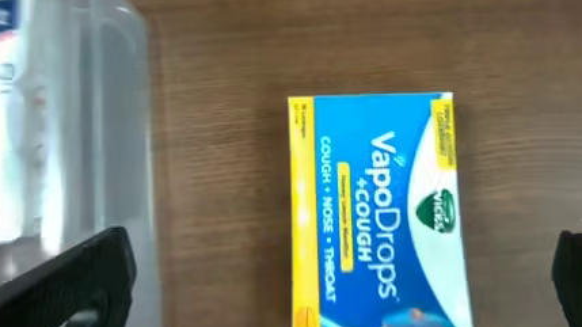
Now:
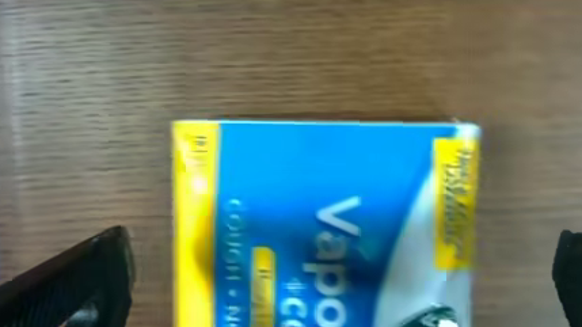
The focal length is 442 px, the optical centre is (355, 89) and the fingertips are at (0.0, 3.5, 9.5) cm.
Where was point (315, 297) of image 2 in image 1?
[374, 188]
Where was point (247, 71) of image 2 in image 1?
[314, 80]
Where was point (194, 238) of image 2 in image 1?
[303, 160]
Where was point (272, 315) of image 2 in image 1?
[350, 200]
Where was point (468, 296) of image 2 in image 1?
[457, 185]
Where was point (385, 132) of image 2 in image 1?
[405, 97]
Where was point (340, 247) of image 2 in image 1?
[385, 159]
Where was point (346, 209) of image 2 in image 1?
[387, 139]
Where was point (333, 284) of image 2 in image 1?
[383, 180]
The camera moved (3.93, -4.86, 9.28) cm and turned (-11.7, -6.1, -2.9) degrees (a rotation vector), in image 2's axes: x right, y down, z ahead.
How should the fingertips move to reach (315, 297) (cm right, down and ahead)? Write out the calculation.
In image 1: (374, 188)
Lens distortion: small
With the camera's turn undone = (374, 188) rotated by (11.7, 6.1, 2.9) degrees = (418, 99)
Disparity in y = 99 − 297 = -198 px
Pixels from centre = 99 − 89 = 10 px
Depth = (focal length × move down − pixels from centre × move ahead) / disparity = (442 × (-4.86) − 10 × 9.28) / (-198) = (-2148.12 − 92.8) / (-198) = -2240.92 / (-198) = 11.3 cm
Right of the camera = (x − centre x) × depth / focal length = (315 − 355) × 11.3 / 442 = -1.0 cm
Down from the camera = (y − centre y) × depth / focal length = (297 − 89) × 11.3 / 442 = 5.3 cm
Offset = (right, down, depth) − fingertips = (-1.0, 5.3, 11.3) − (0.0, 3.5, 9.5) = (-1.0, 1.8, 1.8) cm
Between the fingers? no
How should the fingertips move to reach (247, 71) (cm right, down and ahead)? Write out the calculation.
In image 1: (314, 80)
Lens distortion: small
With the camera's turn undone = (314, 80) rotated by (11.7, 6.1, 2.9) degrees = (364, -13)
Disparity in x = 364 − 247 = 117 px
Pixels from centre = 364 − 355 = 9 px
Depth = (focal length × move right − pixels from centre × move ahead) / disparity = (442 × 3.93 − 9 × 9.28) / 117 = (1737.06 − 83.52) / 117 = 1653.54 / 117 = 14.1 cm
Right of the camera = (x − centre x) × depth / focal length = (247 − 355) × 14.1 / 442 = -3.4 cm
Down from the camera = (y − centre y) × depth / focal length = (71 − 89) × 14.1 / 442 = -0.6 cm
Offset = (right, down, depth) − fingertips = (-3.4, -0.6, 14.1) − (0.0, 3.5, 9.5) = (-3.4, -4.1, 4.6) cm
Between the fingers? no
